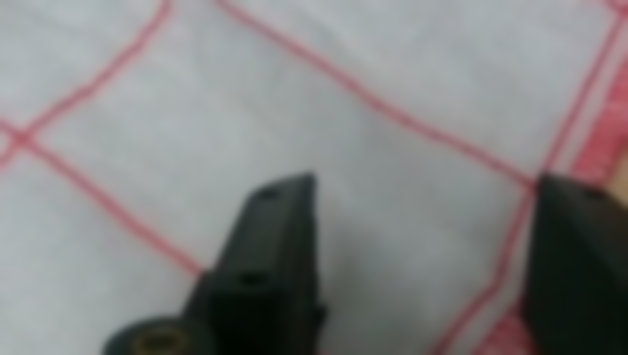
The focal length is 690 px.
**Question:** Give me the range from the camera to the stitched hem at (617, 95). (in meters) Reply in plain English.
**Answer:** 0.128 m.

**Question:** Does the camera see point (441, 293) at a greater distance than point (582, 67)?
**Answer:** no

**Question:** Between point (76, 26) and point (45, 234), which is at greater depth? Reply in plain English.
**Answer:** Point (76, 26) is more distant.

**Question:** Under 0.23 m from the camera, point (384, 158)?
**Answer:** yes

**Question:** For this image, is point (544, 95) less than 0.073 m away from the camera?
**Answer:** no

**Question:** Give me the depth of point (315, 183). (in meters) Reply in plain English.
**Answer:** About 0.113 m from the camera.

